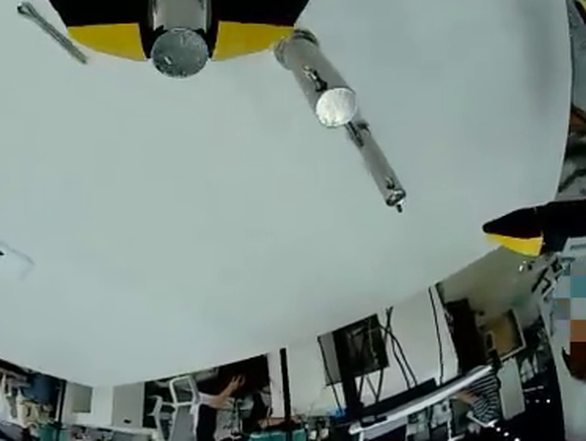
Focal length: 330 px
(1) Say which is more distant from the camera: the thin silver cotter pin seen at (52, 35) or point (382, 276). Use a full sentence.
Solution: Of the thin silver cotter pin seen at (52, 35) and point (382, 276), the camera is farther from point (382, 276).
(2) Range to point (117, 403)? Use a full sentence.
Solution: The camera depth at point (117, 403) is 2558 mm.
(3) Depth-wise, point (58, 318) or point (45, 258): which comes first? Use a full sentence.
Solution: Between point (58, 318) and point (45, 258), the one more in the foreground is point (45, 258).
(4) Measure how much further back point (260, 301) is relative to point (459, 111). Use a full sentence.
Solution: The camera's distance to point (260, 301) is greater than its distance to point (459, 111) by 177 mm.
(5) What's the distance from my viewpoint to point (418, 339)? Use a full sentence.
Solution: Point (418, 339) has a depth from the camera of 1798 mm.
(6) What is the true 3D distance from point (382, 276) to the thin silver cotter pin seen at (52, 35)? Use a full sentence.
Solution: The vector from point (382, 276) to the thin silver cotter pin seen at (52, 35) has a length of 416 mm.
